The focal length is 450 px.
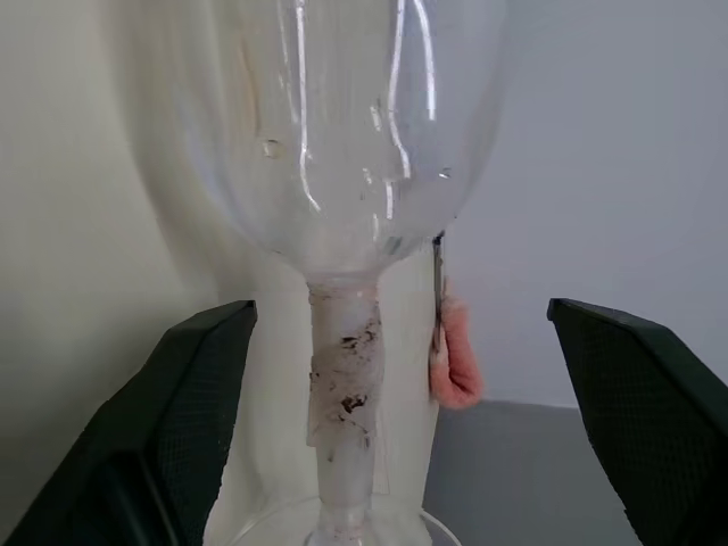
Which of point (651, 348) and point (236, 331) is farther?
point (236, 331)

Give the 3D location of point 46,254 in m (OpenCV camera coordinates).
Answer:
(-0.057, -0.004, 0.079)

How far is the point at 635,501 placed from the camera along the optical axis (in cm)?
7.2

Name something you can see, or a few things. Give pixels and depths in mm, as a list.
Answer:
- taped stem [342, 387]: 95 mm

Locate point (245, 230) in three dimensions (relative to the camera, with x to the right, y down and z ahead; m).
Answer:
(-0.024, -0.009, 0.093)

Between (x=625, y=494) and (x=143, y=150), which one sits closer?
(x=625, y=494)

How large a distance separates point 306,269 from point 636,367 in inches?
2.52

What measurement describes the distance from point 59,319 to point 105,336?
0.011 m

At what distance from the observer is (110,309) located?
9.3 cm

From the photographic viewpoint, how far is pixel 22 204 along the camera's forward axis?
7.5 centimetres

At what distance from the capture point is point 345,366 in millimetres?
94

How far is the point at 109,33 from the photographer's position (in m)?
0.090

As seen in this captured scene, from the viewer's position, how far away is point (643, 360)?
0.070 m

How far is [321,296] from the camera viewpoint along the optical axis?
0.096m

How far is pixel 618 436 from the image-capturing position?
0.077m
